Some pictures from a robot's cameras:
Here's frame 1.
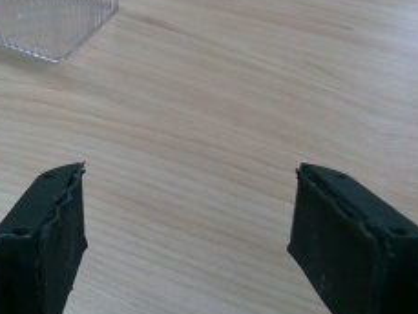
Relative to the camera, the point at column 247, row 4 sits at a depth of 31.3 cm.
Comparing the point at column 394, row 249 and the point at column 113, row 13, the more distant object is the point at column 113, row 13.
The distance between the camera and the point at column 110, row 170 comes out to 19.2 cm.
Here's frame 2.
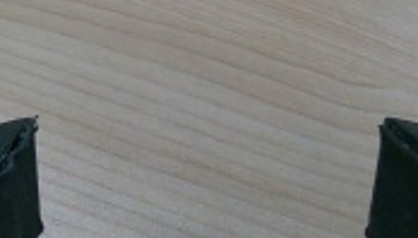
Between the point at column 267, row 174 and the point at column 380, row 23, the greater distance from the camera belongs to the point at column 380, row 23.
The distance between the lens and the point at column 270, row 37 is 18.0 cm.
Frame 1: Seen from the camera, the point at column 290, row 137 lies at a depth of 22.5 cm.
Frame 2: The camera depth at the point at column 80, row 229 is 13.3 cm.
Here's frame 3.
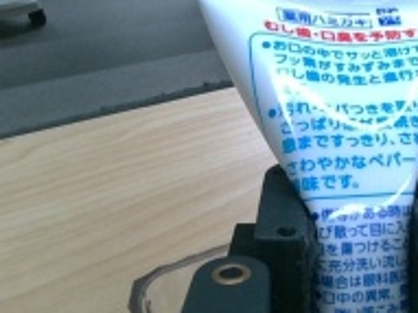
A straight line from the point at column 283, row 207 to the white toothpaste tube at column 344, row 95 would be 2.4 cm long.
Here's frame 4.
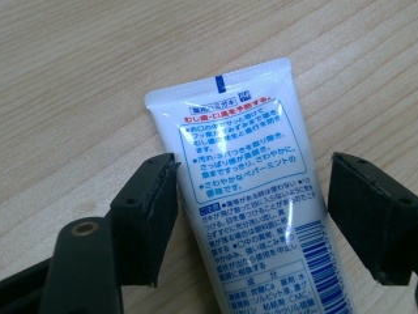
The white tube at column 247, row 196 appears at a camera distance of 9.5 cm.
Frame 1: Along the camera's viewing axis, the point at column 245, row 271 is 16.9 cm out.
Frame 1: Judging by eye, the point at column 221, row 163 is 20.5 cm from the camera.
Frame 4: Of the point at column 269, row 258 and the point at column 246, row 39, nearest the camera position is the point at column 269, row 258.
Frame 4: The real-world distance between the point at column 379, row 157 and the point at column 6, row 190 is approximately 15.4 cm.
